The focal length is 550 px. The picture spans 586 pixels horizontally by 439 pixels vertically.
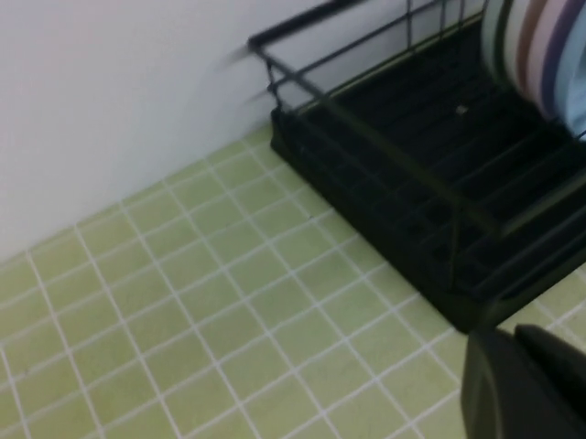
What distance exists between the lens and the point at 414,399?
424mm

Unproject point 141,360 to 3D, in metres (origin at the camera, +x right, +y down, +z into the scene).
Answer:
(-0.125, 0.112, 0.469)

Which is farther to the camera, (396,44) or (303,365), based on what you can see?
(396,44)

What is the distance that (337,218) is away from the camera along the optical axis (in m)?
0.547

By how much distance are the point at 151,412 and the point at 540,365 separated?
396 millimetres

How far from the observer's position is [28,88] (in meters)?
0.439

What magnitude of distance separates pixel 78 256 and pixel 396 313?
1.020 ft

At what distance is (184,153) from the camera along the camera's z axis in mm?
591

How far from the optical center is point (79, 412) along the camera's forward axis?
44.5 cm

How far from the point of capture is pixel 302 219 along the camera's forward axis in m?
0.550

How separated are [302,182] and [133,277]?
0.644ft

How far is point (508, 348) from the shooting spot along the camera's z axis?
9.8 cm

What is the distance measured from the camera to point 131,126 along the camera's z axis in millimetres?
525

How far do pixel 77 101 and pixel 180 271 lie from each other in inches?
6.89

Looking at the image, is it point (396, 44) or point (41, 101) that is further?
point (396, 44)

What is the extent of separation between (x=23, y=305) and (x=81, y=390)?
115 millimetres

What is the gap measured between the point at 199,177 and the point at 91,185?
11.2 cm

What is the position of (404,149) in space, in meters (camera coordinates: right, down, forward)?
(0.119, -0.082, 0.576)

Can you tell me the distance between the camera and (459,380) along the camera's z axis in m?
0.429

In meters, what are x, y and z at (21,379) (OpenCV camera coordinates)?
(-0.225, 0.127, 0.468)
